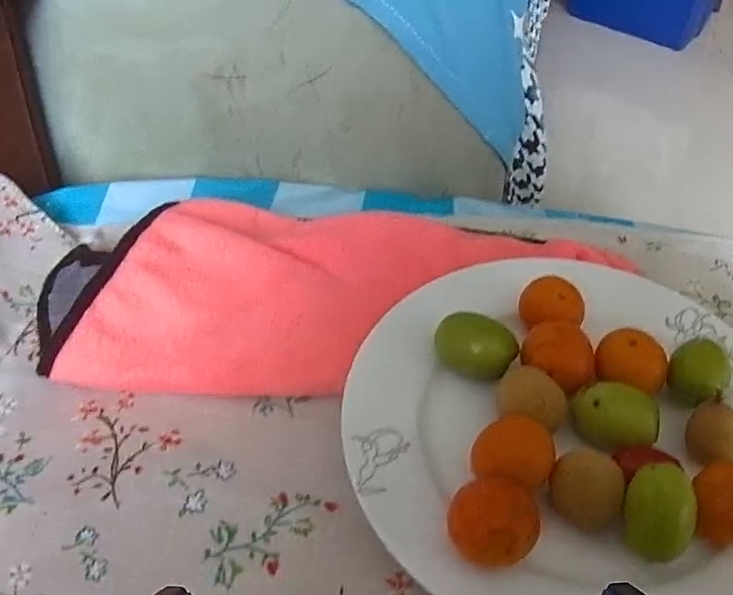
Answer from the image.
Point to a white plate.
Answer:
390,436
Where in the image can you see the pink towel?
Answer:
250,315
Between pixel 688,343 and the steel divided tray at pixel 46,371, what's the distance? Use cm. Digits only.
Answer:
steel divided tray not found
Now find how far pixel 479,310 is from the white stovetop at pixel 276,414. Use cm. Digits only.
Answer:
no white stovetop visible
